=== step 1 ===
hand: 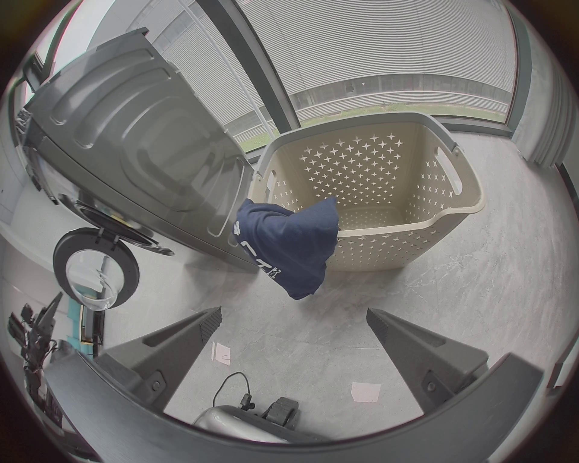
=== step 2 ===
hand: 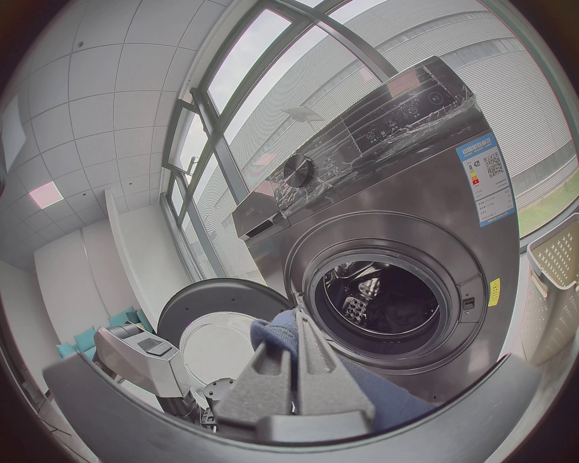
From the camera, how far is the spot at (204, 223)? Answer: 250.4 cm.
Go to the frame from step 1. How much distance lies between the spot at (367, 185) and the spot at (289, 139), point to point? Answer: 27.0 cm.
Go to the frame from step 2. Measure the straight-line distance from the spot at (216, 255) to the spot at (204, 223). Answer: 58.7 cm.
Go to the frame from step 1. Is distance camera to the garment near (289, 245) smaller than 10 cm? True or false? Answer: False.
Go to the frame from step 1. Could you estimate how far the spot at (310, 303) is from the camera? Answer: 48.4 cm.
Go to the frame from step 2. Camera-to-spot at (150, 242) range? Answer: 286.4 cm.
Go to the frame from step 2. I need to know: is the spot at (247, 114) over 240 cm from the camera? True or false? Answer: False.
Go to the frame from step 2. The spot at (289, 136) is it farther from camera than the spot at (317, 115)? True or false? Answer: True.
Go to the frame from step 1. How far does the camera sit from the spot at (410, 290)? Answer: 37.9 cm.
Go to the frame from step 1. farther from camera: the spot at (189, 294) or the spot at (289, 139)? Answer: The spot at (189, 294).
